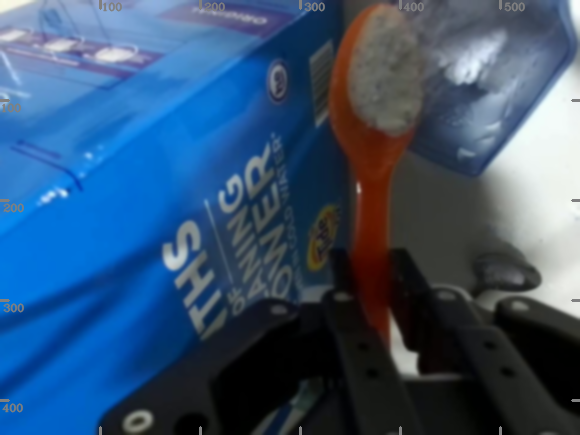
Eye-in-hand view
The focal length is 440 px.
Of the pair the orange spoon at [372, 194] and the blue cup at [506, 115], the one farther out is the blue cup.
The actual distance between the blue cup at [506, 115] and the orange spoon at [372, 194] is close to 7.9 cm.
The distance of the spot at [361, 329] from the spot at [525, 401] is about 3.6 cm.
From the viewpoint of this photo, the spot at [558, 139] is 22.8 cm away.
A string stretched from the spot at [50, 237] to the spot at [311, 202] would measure 16.2 cm.
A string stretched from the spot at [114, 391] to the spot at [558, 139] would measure 23.6 cm.
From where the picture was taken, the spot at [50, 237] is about 12.4 cm away.
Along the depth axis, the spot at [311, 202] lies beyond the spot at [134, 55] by 8.2 cm.
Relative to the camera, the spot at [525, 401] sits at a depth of 7.8 cm.
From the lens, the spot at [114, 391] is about 16.0 cm away.
